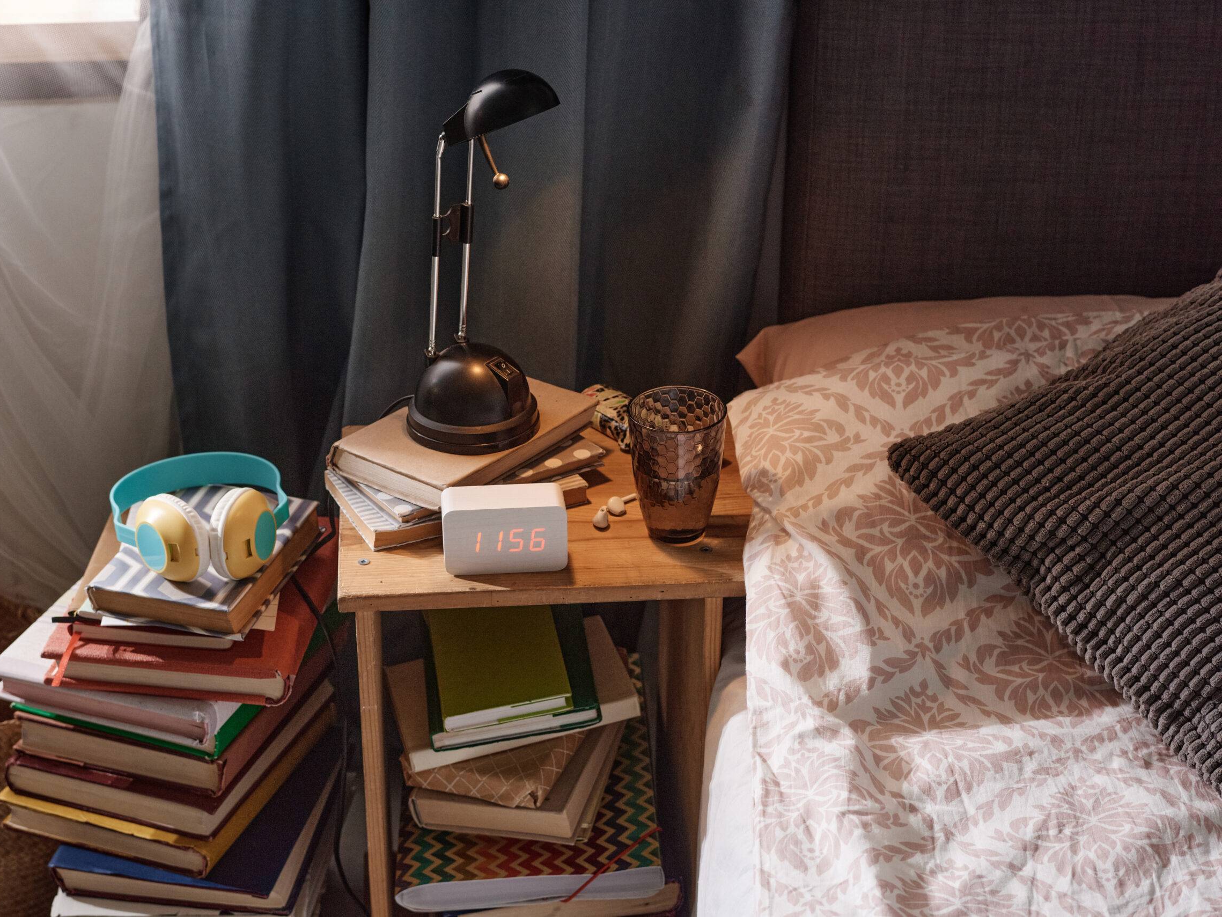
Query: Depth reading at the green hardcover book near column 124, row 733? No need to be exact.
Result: 120 cm
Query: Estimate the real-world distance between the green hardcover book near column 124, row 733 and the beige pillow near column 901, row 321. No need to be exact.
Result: 82 cm
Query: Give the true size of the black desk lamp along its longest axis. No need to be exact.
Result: 34 cm
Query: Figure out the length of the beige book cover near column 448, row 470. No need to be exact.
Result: 23 cm
